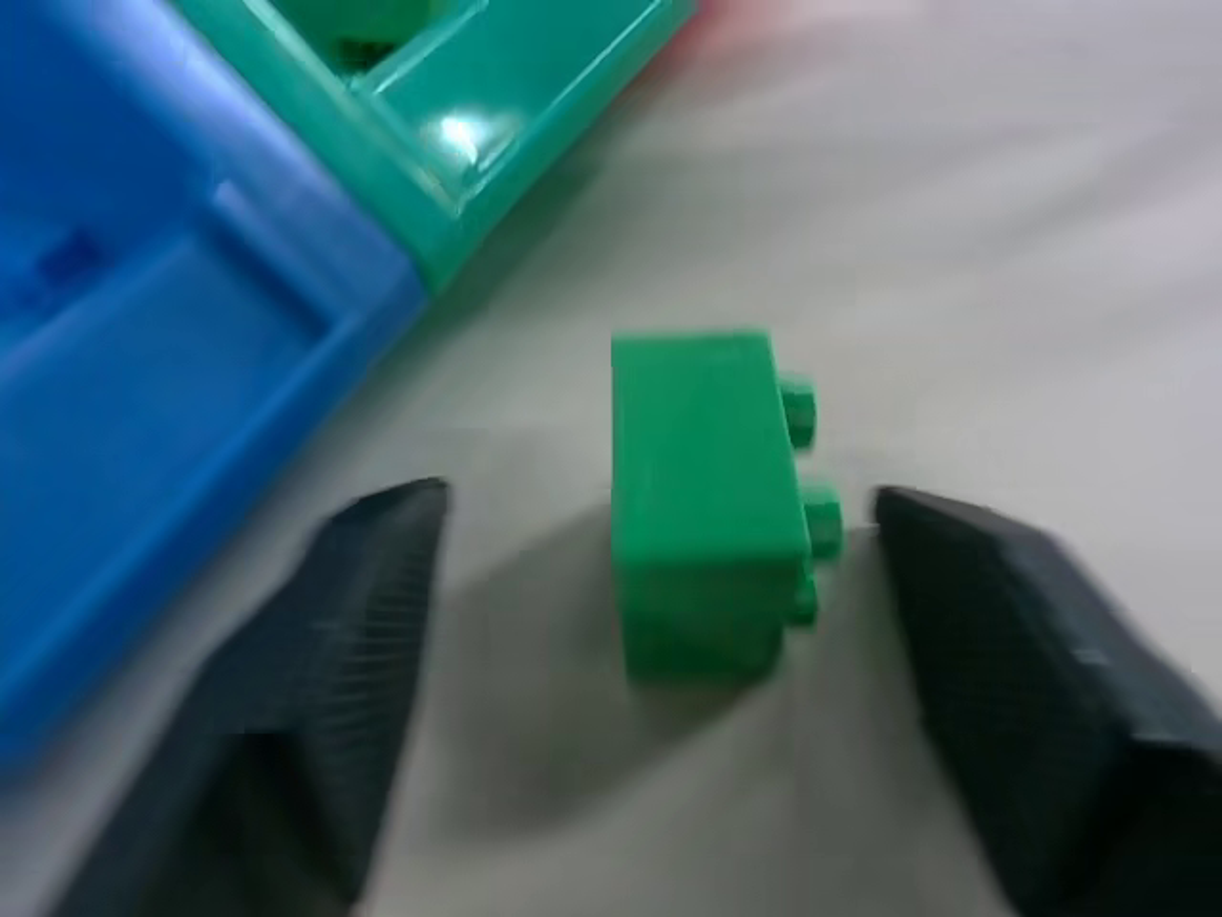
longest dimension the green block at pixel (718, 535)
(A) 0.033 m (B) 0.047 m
(B) 0.047 m
